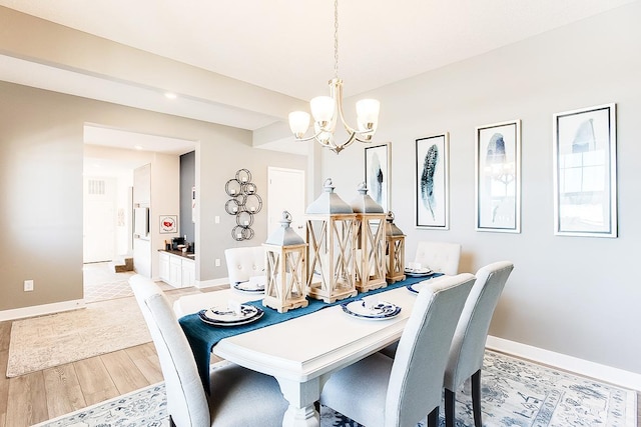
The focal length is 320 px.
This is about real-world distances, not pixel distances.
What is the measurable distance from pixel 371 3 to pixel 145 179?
585 cm

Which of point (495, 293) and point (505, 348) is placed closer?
point (495, 293)

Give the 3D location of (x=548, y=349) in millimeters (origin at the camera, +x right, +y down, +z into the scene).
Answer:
(1831, 1094, 2602)

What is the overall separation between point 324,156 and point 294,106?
753 millimetres

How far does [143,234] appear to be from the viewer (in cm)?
654

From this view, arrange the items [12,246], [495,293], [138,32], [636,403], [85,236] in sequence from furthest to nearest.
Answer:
1. [85,236]
2. [12,246]
3. [138,32]
4. [636,403]
5. [495,293]

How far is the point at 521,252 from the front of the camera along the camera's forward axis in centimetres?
274

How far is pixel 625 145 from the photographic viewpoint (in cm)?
224

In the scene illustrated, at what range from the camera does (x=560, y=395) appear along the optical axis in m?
2.14

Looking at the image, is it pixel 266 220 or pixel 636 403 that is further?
pixel 266 220

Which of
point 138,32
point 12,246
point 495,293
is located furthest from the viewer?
point 12,246

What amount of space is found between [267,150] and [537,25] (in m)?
4.44

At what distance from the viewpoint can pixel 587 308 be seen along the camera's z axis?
241 centimetres

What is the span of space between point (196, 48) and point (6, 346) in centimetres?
317

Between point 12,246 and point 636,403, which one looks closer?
point 636,403

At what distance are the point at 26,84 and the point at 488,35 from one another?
4788 millimetres

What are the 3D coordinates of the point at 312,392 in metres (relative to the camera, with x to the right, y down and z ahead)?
(-0.03, 0.63, 1.13)

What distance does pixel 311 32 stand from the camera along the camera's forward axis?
2.60 meters

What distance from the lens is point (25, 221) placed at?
368cm

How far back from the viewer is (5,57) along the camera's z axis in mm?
2979

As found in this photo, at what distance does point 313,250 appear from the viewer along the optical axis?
1.71 metres

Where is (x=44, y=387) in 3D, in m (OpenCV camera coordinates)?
(-1.93, 1.22, 2.26)

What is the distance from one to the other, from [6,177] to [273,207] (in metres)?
3.69
